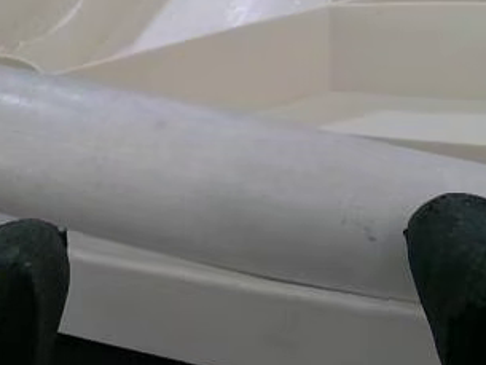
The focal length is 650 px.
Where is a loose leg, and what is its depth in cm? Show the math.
Location: (152, 168)
Edges: (166, 253), (199, 107)
Size in the image = √((199 - 166)² + (253 - 107)²) = 150 px
Physical size ≈ 3.1 cm
Depth = focal length × physical size / size in the image = 650 × 3.1 / 150 = 13.4 cm
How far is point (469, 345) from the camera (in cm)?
7.8
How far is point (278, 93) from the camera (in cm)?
21.3
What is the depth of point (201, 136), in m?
0.129
